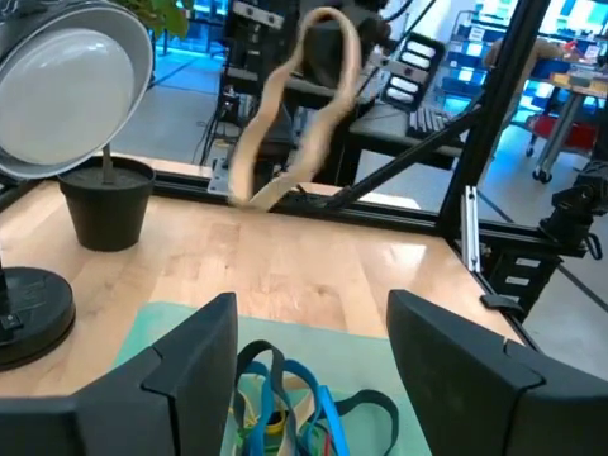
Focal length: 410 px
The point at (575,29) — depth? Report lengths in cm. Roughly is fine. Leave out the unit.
484
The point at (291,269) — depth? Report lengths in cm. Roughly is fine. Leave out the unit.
58
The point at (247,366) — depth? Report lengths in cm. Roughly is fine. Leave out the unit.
37
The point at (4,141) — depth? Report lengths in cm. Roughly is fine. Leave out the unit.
22
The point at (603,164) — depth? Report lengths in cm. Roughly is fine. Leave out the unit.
75
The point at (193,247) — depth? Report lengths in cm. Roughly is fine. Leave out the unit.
58
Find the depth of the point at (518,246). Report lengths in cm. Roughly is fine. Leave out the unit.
80
